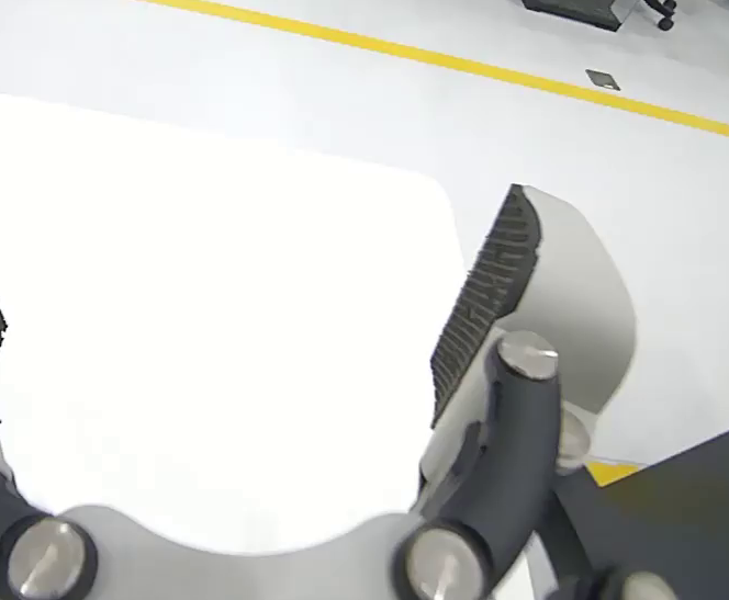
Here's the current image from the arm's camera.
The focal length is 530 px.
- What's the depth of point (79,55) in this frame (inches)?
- 54.6in.
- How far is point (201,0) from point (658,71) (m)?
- 2.066m.
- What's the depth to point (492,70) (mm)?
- 2030mm.
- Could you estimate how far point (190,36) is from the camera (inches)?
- 62.7in.
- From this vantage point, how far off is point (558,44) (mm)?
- 2349mm.
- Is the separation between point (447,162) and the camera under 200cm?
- Yes.
